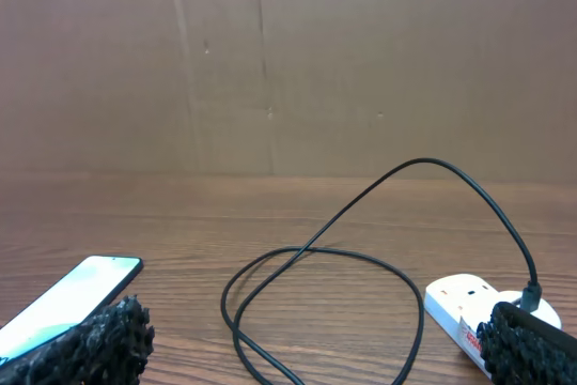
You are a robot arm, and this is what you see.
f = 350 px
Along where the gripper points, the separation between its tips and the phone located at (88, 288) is 8.7 inches.
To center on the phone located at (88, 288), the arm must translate left.
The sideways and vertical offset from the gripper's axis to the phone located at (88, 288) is 10.0 inches to the left and 7.0 inches down.
